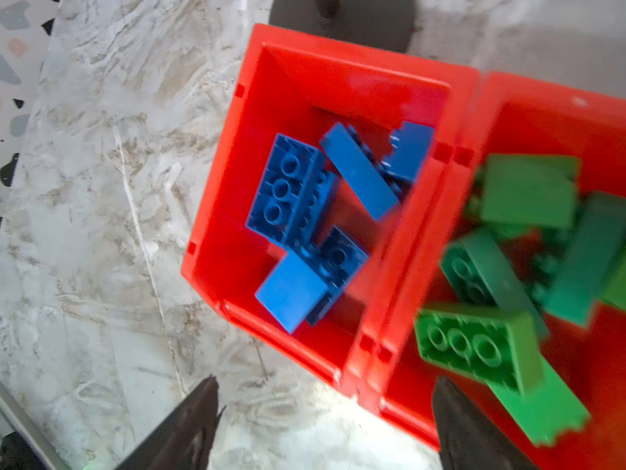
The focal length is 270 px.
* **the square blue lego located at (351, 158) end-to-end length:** 2.5 in
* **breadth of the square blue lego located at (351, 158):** 0.8 in
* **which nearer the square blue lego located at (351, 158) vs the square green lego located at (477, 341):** the square green lego
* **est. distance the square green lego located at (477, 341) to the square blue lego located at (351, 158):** 4.8 in
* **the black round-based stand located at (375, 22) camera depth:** 7.4 in
